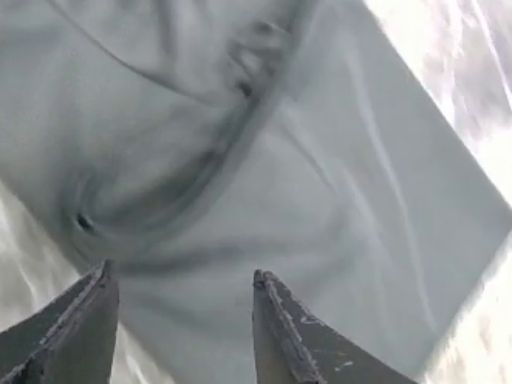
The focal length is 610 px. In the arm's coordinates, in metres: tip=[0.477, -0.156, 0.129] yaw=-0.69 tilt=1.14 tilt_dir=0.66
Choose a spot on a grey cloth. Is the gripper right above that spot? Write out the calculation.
Grey cloth: at (105, 5)
Spot straight below the gripper: (73, 304)
Error right in the picture ≈ 0.004 m
Error up in the picture ≈ 0.133 m
Picture right, in the arm's axes = (cos(yaw), sin(yaw)) = (cos(-0.69), sin(-0.69)) = (0.771, -0.637)
Picture up, in the arm's axes = (-sin(yaw), cos(yaw)) = (0.637, 0.771)
Move = error right × picture right + error up × picture up = 0.004 × (0.771, -0.637) + 0.133 × (0.637, 0.771) = (0.088, 0.100) m
Goal = tip + move = (0.477, -0.156) + (0.088, 0.100) = (0.565, -0.056) m
Distance to move = √(0.088² + 0.100²) = 0.133 m
Lined up (within 0.02 m)? 0.133 ≥ 0.02, so no
